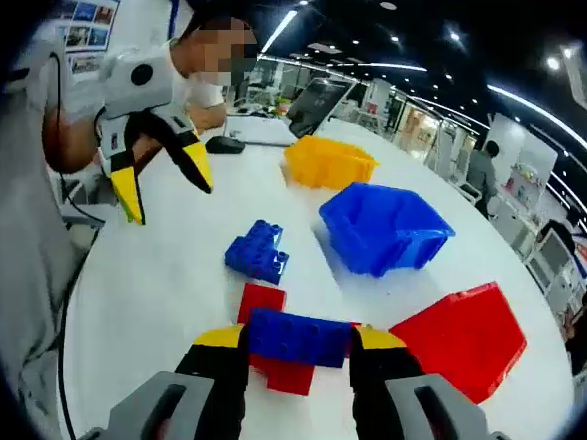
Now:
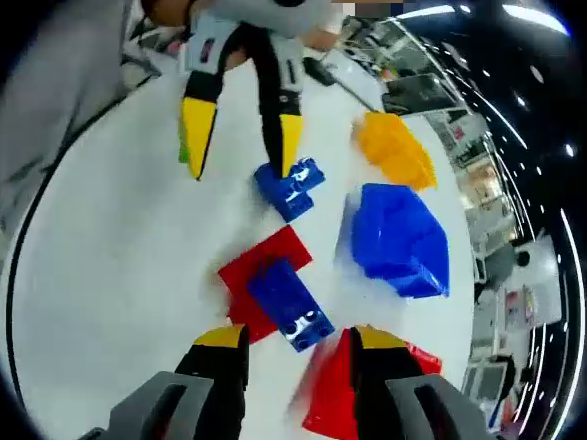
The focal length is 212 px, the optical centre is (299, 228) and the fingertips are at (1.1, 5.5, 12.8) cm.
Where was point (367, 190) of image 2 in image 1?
[325, 211]
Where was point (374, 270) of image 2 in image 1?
[377, 267]
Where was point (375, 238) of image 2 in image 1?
[356, 241]
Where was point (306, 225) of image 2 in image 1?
[293, 274]
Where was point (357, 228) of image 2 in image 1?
[337, 245]
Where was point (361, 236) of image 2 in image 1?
[344, 249]
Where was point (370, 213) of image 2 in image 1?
[339, 225]
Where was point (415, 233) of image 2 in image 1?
[390, 212]
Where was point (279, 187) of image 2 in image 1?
[247, 257]
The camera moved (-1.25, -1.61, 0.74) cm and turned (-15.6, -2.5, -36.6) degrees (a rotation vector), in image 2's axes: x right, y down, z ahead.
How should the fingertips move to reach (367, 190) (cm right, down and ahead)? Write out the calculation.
Same point in image 1: (325, 211)
Lens distortion: too large to triangulate
Depth by eye ≈ 27.1 cm
Right of the camera ≈ 9.2 cm
Down from the camera ≈ -5.1 cm
From the fingertips = (right, down, depth) − fingertips = (9.2, -5.1, 27.1) − (1.1, 5.5, 12.8) = (8.1, -10.6, 14.3) cm
Between the fingers? no
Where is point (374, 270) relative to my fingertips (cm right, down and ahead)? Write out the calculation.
Same point in image 1: (377, 267)
Lens distortion: too large to triangulate
Depth by eye ≈ 24.5 cm
Right of the camera ≈ 9.3 cm
Down from the camera ≈ 5.2 cm
From the fingertips = (right, down, depth) − fingertips = (9.3, 5.2, 24.5) − (1.1, 5.5, 12.8) = (8.2, -0.3, 11.7) cm
Between the fingers? no
